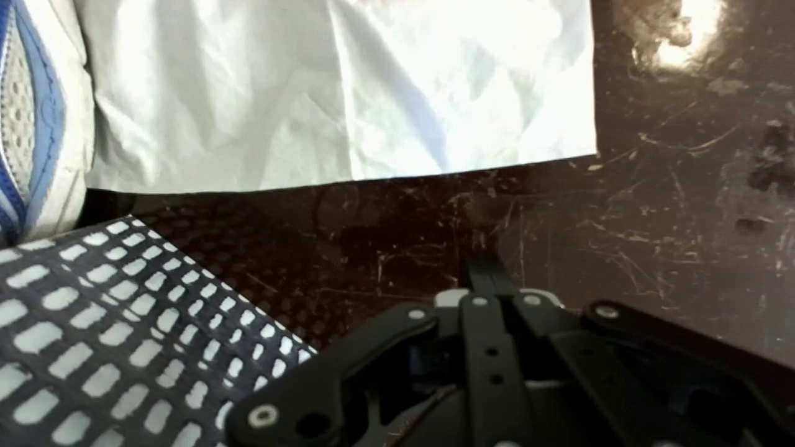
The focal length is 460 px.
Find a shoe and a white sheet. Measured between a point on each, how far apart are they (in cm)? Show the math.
Shoe: pixel (45, 81), depth: about 15.2 cm
White sheet: pixel (266, 94), depth: about 17.7 cm
Gap across the image: about 6.6 cm
Depth gap = 17.7 - 15.2 = 2.5 cm
Total distance = sqrt(gap across the image^2 + depth gap^2) = sqrt(6.6^2 + 2.5^2) = 7.1 cm
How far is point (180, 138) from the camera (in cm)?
18.1
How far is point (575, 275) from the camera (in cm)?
19.8
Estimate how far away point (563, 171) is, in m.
0.19
